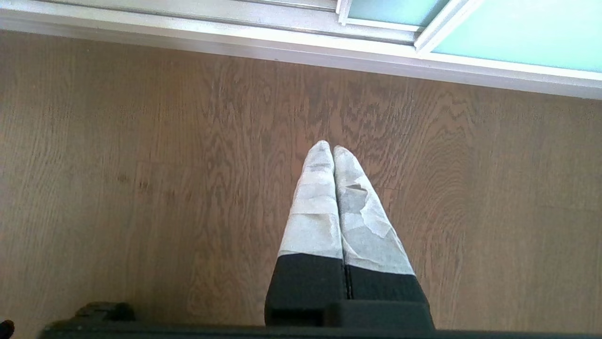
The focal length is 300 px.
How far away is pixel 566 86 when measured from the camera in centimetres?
55.8

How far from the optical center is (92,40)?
57.8cm

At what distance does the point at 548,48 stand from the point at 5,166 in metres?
0.959

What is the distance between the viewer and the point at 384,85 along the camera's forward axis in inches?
23.14

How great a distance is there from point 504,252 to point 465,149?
0.744ft

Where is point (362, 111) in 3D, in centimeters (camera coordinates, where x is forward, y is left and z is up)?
(58.8, -11.7, 11.5)

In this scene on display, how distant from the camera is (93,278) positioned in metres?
0.578

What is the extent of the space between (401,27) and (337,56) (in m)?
0.116

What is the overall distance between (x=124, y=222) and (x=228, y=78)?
0.344 metres

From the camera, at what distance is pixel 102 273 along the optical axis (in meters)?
0.579

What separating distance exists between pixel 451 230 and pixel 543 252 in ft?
0.668

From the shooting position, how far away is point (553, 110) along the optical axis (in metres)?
0.603

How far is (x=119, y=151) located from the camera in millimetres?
580

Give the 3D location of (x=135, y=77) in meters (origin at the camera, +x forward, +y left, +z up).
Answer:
(0.580, 0.324, 0.180)

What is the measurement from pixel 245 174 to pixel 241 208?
0.066 meters

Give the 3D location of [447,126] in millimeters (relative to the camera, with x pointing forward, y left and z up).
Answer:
(594, -286, 87)

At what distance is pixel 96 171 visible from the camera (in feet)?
1.900

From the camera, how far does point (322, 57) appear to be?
0.562 meters
